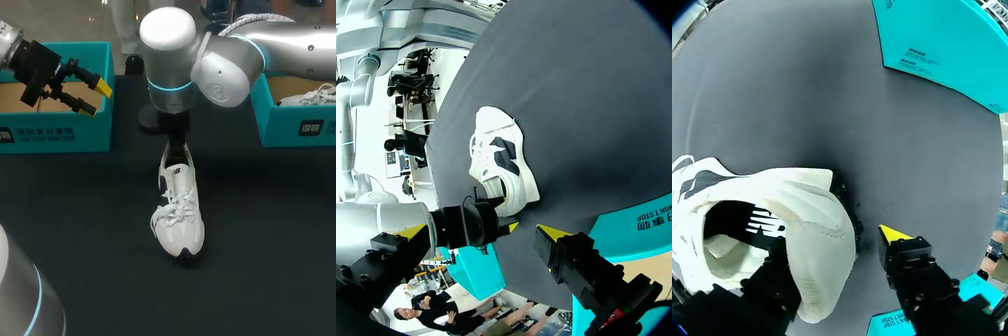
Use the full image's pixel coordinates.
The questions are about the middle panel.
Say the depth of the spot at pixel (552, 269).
I'd say 2.7 in.
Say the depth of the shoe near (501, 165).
I'd say 12.3 in.
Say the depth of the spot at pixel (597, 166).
I'd say 9.1 in.
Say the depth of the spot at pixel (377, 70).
I'd say 16.3 in.
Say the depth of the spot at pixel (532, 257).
I'd say 14.6 in.
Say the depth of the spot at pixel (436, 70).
I'd say 109.6 in.
